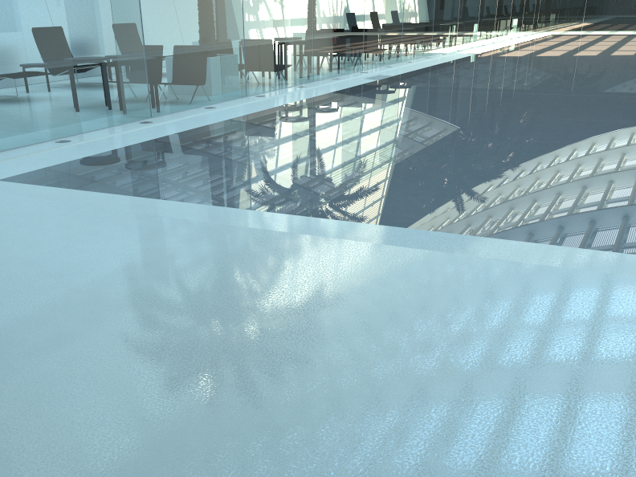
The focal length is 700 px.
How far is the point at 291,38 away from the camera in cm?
1474

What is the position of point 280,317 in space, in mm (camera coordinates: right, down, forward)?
(-195, 412, 3665)

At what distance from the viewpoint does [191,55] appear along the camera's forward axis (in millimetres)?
11715

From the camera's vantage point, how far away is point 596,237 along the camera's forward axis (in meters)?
5.16

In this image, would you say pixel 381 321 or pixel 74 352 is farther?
pixel 381 321

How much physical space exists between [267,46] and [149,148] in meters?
5.74

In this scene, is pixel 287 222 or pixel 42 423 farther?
pixel 287 222

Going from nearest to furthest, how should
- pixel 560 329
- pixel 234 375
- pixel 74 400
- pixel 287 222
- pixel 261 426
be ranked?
pixel 261 426, pixel 74 400, pixel 234 375, pixel 560 329, pixel 287 222

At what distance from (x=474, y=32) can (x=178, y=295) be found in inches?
1015

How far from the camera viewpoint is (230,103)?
12.4 meters

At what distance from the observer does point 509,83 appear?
15305 millimetres

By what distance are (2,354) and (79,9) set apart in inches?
284

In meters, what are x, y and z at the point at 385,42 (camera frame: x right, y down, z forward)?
(1.70, -4.93, 19.45)

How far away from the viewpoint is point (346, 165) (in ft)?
25.2

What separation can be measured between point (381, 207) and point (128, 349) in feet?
10.3

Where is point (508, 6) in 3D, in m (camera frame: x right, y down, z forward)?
(7.94, -9.46, 32.21)

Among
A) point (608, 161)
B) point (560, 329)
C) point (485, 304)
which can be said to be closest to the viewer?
point (560, 329)

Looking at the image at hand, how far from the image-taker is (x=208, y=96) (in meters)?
12.3

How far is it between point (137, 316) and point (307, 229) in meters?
1.93

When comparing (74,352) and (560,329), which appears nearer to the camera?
(74,352)

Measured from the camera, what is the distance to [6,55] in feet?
27.6

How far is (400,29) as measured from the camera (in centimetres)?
2038

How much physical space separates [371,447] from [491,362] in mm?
915
